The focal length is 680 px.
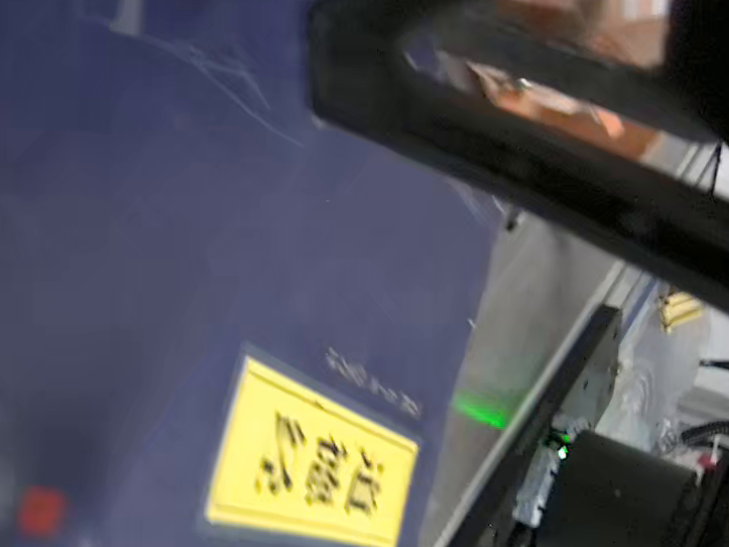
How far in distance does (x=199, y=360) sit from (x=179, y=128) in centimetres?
3.7

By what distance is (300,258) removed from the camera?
5.55 inches

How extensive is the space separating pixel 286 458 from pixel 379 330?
4.4cm

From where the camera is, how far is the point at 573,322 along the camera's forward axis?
1.209 ft

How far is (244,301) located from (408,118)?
49mm

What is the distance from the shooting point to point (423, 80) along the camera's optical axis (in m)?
0.094

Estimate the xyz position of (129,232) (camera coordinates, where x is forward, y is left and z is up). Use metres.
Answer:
(0.099, 0.036, 0.006)

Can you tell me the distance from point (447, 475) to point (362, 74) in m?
0.211

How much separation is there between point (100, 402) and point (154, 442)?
15 mm

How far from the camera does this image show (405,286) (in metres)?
0.185

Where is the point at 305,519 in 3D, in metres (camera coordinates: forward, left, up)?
(0.152, 0.014, -0.053)

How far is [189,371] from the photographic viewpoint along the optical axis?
0.114 metres

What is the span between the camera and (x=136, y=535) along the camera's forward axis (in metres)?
0.105

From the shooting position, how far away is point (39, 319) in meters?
0.086

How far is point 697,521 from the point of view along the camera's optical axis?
307 millimetres

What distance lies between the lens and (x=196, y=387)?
116 mm

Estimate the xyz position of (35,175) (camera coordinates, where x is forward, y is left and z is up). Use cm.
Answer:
(8.4, 4.3, 1.2)
